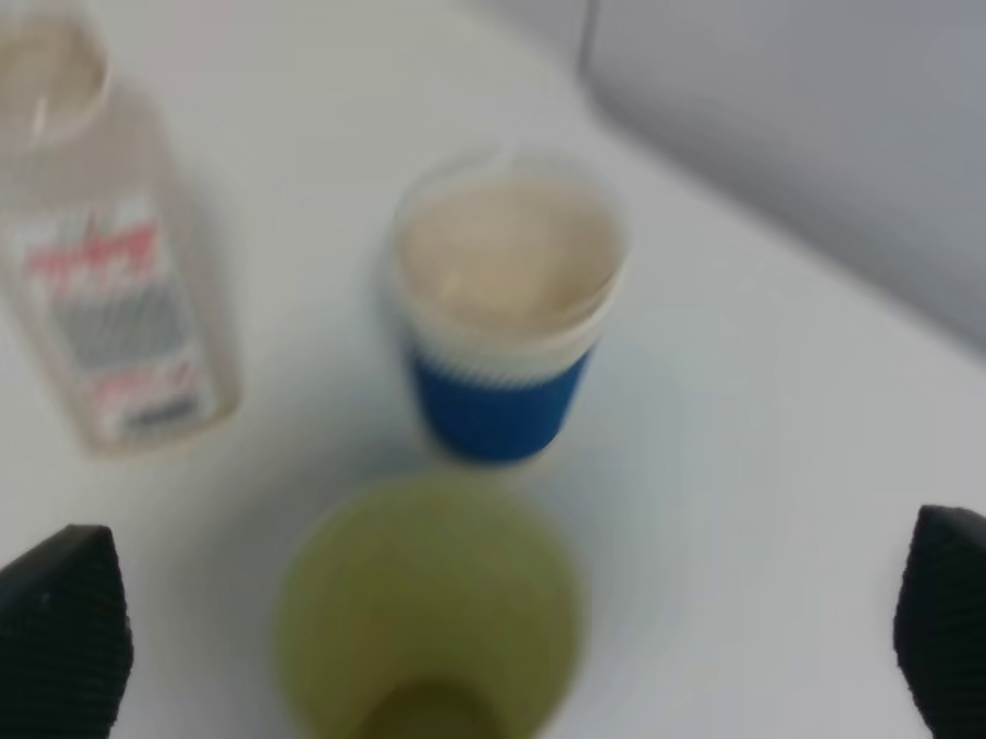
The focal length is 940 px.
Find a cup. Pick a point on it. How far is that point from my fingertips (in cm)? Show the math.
Where the fingertips would meet: at (515, 604), depth ≈ 12.0 cm
Cup: at (509, 237), depth ≈ 34.7 cm
Forward = object depth − fingertip depth = 34.7 − 12.0 = 22.7 cm
Right of the fingertips ≈ 0.2 cm
Down from the fingertips ≈ -7.9 cm
Straight-line distance = √(forward² + right² + down²) = √(22.7² + 0.2² + (-7.9)²) = 24.0 cm
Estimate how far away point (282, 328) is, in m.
0.415
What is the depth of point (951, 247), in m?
0.438
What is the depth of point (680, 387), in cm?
40.0
